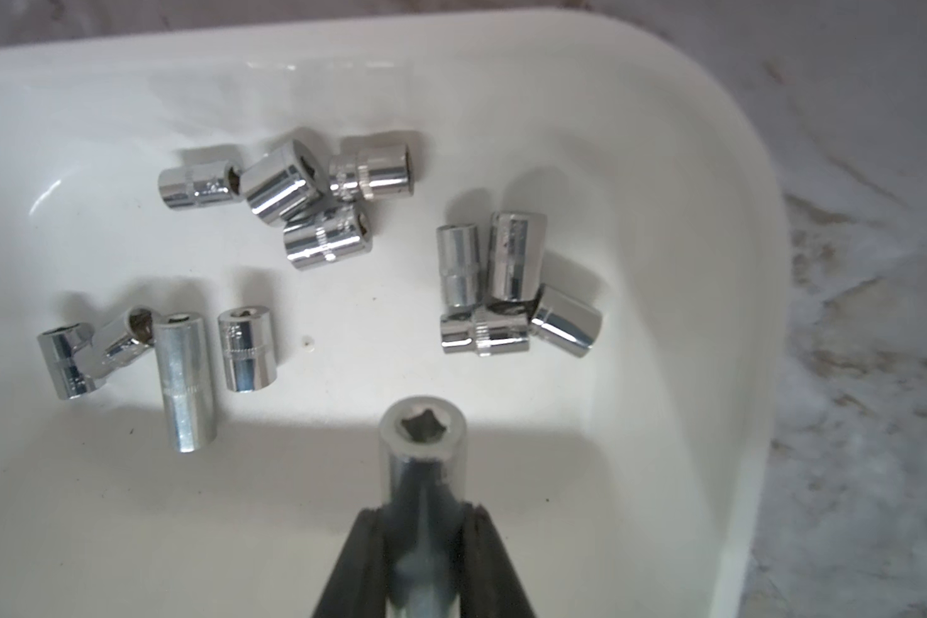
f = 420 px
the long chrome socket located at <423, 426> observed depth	8.1 cm
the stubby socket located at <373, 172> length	2.6 cm
